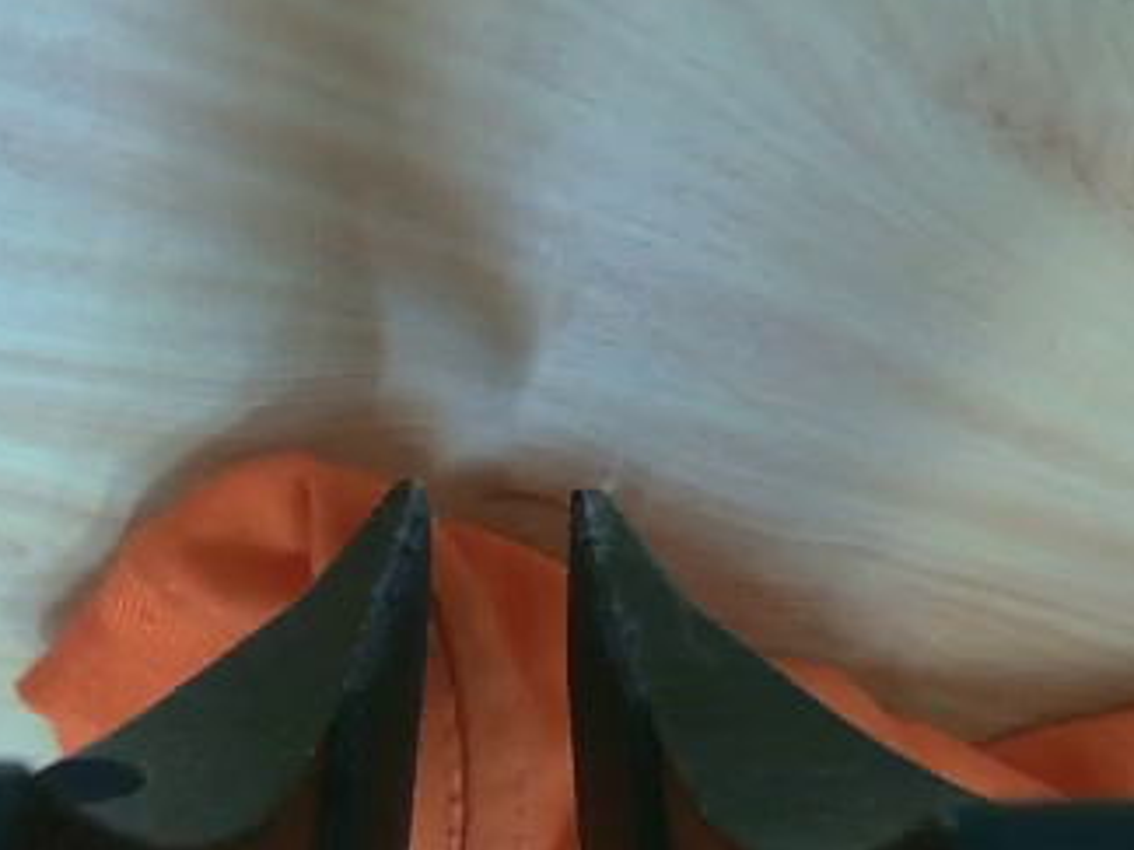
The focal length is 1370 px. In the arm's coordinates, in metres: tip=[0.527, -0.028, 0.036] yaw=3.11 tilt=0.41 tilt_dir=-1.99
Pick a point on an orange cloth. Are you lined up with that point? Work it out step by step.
Orange cloth: at (502, 603)
Going straight down, the gripper lands at: (472, 427)
Offset right in the image ≈ 0.001 m
Offset up in the image ≈ -0.013 m
Image right, in the arm's axes = (cos(yaw), sin(yaw)) = (cos(3.11), sin(3.11)) = (-1.000, 0.032)
Image up, in the arm's axes = (-sin(yaw), cos(yaw)) = (-0.032, -1.000)
Move = offset right * image right + offset up * image up = 0.001 * (-1.000, 0.032) + (-0.013) * (-0.032, -1.000) = (-0.001, 0.013) m
New position = tip + move = (0.527, -0.028) + (-0.001, 0.013) = (0.526, -0.015) m
Length of the move = sqrt((-0.001)^2 + 0.013^2) = 0.013 m
Lined up (within 0.02 m)? 0.013 < 0.02, so yes
